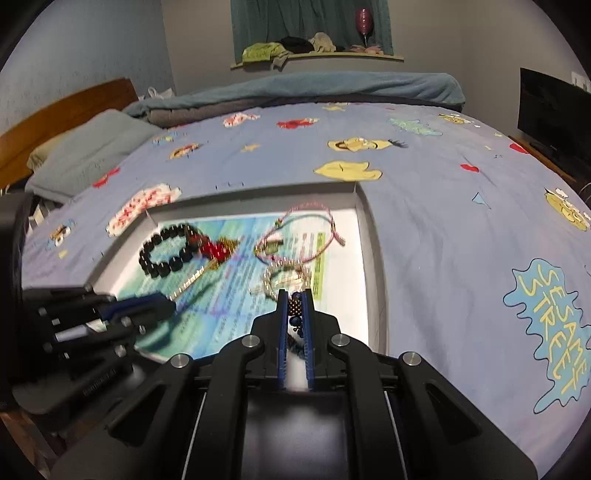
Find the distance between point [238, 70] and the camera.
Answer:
1.675 m.
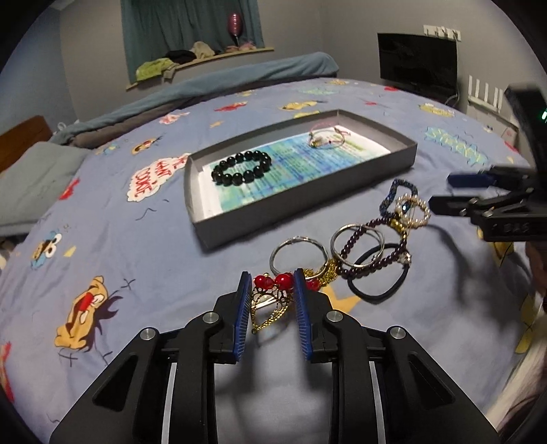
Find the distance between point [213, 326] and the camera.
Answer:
0.073 m.
